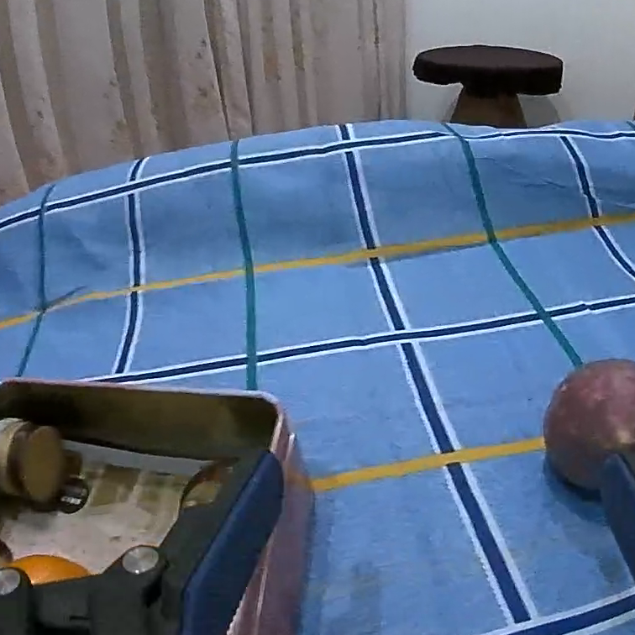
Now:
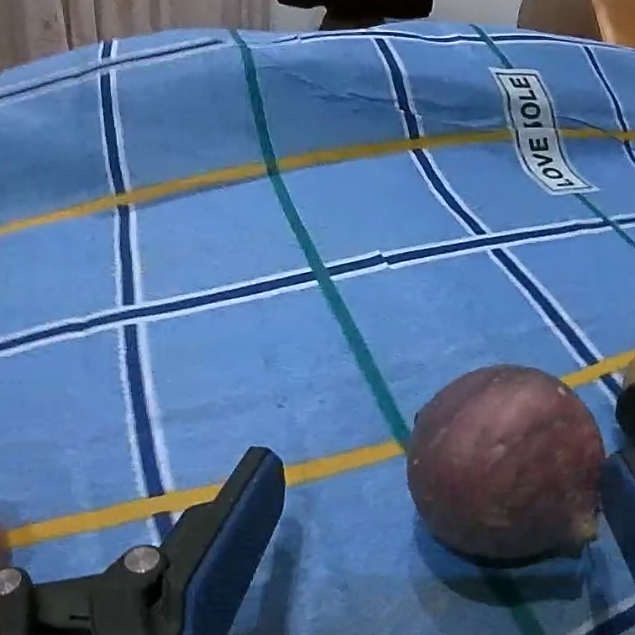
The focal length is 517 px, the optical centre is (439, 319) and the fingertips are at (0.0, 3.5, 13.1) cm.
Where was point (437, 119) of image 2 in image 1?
[610, 202]
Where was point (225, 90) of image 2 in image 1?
[452, 174]
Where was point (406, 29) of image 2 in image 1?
[580, 128]
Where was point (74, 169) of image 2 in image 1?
[326, 225]
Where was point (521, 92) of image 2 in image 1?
out of view
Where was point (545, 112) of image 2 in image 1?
out of view
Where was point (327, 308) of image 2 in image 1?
[553, 339]
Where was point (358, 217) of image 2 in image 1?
[560, 275]
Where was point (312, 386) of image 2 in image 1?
[551, 388]
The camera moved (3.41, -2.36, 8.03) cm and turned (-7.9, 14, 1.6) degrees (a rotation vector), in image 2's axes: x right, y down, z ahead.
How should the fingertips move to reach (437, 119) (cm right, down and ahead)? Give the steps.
Same point in image 1: (610, 202)
Lens distortion: too large to triangulate
Depth: about 26.8 cm
Right of the camera: about -0.1 cm
Down from the camera: about -10.9 cm
Offset = (right, down, depth) - fingertips = (-0.1, -10.9, 26.8) - (0.0, 3.5, 13.1) = (-0.1, -14.4, 13.7) cm
Between the fingers? no
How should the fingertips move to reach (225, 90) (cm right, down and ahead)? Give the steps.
Same point in image 1: (452, 174)
Lens distortion: too large to triangulate
Depth: about 22.4 cm
Right of the camera: about -10.7 cm
Down from the camera: about -11.5 cm
Offset = (right, down, depth) - fingertips = (-10.7, -11.5, 22.4) - (0.0, 3.5, 13.1) = (-10.7, -15.0, 9.3) cm
Between the fingers? no
